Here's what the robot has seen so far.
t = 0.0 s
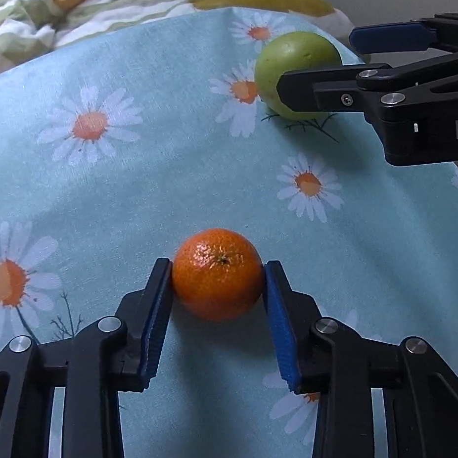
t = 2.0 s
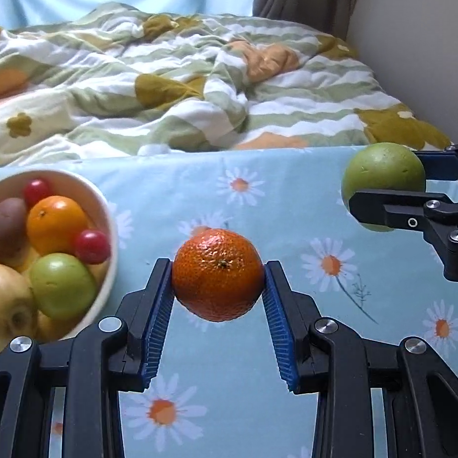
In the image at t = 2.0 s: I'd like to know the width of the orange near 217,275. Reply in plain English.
roughly 3.5 cm
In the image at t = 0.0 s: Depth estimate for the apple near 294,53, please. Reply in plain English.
The camera is 14.5 cm from the apple near 294,53.
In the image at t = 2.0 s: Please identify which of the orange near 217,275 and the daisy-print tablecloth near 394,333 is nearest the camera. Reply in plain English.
Looks like the orange.
